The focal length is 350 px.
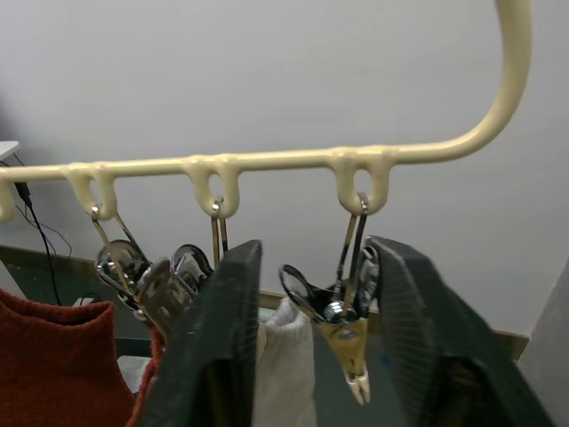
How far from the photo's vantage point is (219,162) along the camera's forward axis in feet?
0.370

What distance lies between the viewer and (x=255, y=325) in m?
0.075

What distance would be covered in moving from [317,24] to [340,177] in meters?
0.677

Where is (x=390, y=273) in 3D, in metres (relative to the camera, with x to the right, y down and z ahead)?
(0.026, 0.015, 0.085)

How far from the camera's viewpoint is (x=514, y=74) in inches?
3.42

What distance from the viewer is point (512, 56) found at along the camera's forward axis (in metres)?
0.079

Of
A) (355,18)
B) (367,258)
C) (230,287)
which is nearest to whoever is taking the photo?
(230,287)

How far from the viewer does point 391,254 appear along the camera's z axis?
3.40 inches

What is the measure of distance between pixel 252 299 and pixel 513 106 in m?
0.089

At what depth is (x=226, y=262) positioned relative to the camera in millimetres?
83

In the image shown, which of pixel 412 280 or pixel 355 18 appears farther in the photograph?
pixel 355 18

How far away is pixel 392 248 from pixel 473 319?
0.088 feet

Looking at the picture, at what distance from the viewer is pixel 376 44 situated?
0.674 m

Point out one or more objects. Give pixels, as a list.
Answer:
- end clip (342, 324)

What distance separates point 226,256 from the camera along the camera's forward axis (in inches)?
3.41

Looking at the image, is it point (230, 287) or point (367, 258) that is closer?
point (230, 287)

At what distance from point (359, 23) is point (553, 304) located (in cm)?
75.4

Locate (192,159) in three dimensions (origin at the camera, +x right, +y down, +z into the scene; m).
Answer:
(-0.032, -0.018, 0.117)
